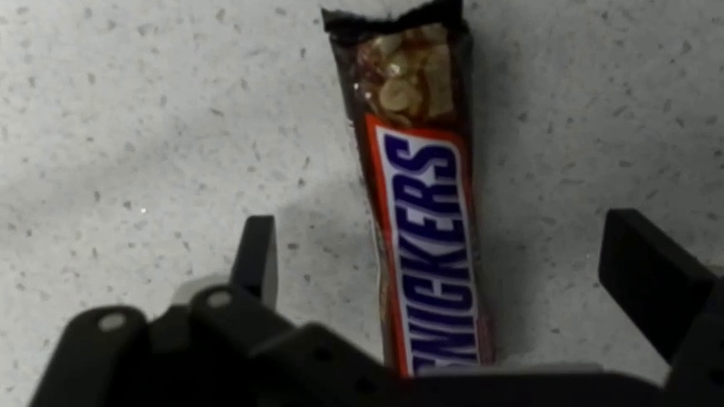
deeper object, pixel (332, 301) vs the candy bar @ (424, 223) = Pixel (332, 301)
pixel (410, 207) camera depth = 150mm
pixel (549, 300) observed depth = 186mm
depth of pixel (459, 273) = 157mm
depth of pixel (223, 105) = 163mm
pixel (63, 152) range from camera = 167mm
sensor-to-pixel (598, 288) distance = 185mm
